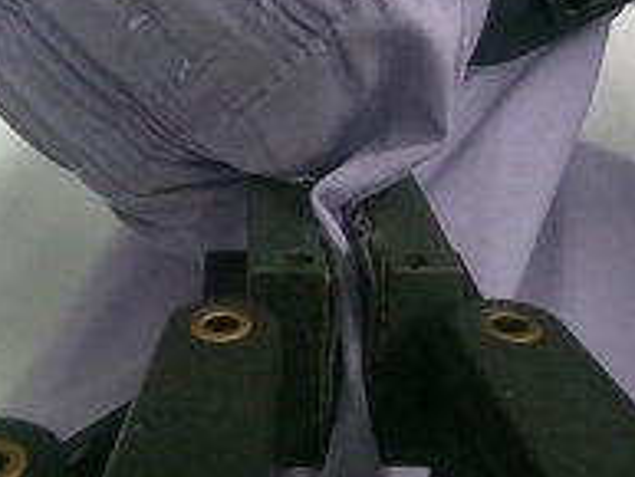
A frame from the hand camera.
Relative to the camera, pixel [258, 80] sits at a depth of 8.7 cm.
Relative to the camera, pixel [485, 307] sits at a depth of 7.7 cm.
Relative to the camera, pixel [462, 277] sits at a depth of 8.1 cm.
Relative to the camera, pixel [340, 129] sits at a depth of 9.3 cm.
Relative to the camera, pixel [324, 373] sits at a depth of 8.4 cm.
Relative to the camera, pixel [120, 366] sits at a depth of 17.4 cm.
